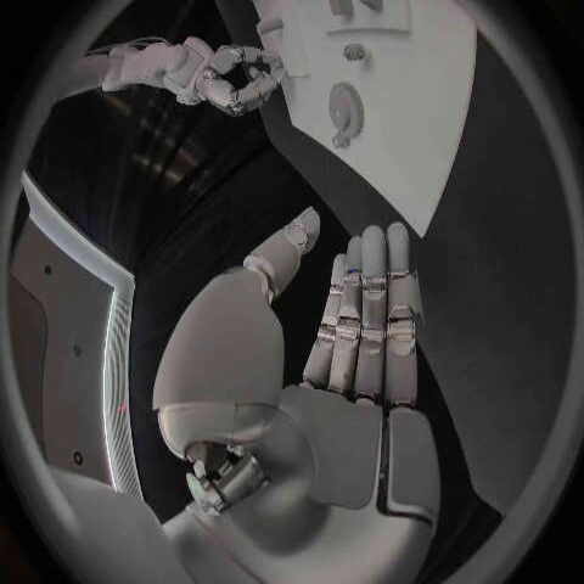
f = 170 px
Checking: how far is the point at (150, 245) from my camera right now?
Around 127.7 cm.
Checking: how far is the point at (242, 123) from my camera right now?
Around 98.3 cm.
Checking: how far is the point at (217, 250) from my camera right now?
Around 102.2 cm.
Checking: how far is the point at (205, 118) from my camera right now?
Around 84.0 cm.
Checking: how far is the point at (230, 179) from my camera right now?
Around 121.9 cm.
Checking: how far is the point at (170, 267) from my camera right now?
Around 114.0 cm.
